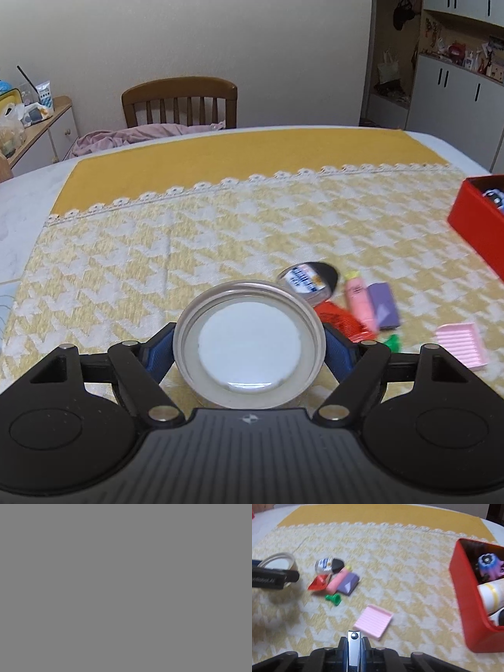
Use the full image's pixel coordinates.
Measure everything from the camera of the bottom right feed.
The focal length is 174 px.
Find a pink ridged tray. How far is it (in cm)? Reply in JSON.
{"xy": [374, 622], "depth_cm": 23.5}
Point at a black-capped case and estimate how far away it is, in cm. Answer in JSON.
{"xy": [328, 564], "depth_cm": 30.7}
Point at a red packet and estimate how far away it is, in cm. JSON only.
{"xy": [318, 583], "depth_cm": 27.3}
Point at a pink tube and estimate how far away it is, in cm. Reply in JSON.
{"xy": [336, 581], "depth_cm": 27.8}
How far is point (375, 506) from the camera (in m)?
0.50
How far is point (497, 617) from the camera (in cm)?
18.1
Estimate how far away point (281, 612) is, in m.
0.27
